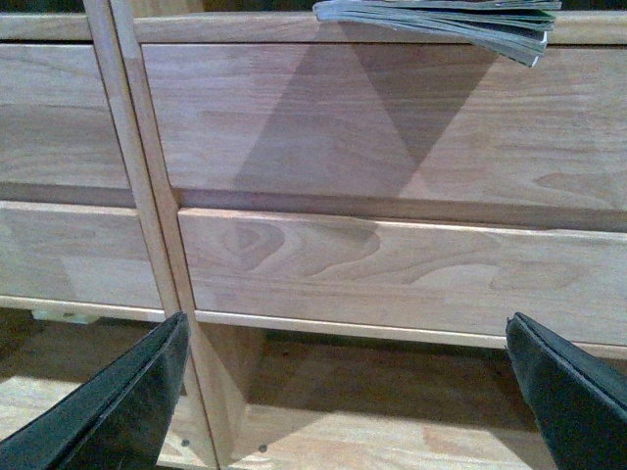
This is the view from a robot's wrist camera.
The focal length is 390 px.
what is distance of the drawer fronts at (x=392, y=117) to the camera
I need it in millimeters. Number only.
321
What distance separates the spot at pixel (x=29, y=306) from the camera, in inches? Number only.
20.1
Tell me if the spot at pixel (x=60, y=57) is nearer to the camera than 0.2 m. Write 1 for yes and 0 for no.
0
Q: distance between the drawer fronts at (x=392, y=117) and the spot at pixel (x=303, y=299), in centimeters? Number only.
22.0
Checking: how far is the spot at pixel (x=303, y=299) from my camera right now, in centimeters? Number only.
44.1
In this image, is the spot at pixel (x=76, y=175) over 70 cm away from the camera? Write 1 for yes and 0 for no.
0
